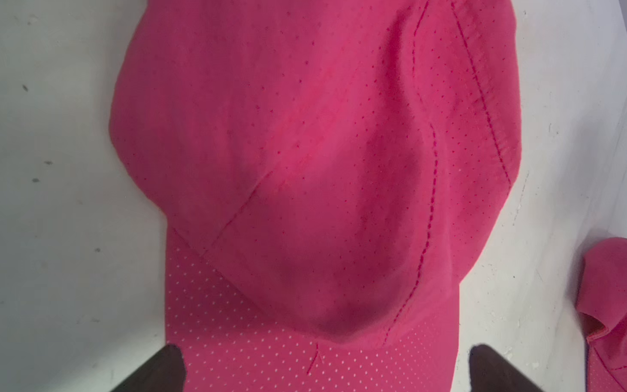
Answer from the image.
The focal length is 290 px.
I'd like the distance from the camera to the spot at pixel (226, 185).
a. 21.3 cm b. 46.2 cm c. 9.8 cm
c

please estimate depth for the spot at pixel (305, 180)
a. 9.6 cm b. 19.8 cm c. 41.0 cm d. 4.7 cm
a

Where along the depth axis is the spot at pixel (296, 84), counting from the camera?
a. 20.5 cm b. 13.1 cm c. 8.4 cm
c

farther from camera: the spot at pixel (290, 4) or the spot at pixel (507, 292)?
a. the spot at pixel (290, 4) b. the spot at pixel (507, 292)
b

So is the spot at pixel (112, 85) further from the camera than 20 cm, would you say?
a. No b. Yes
a

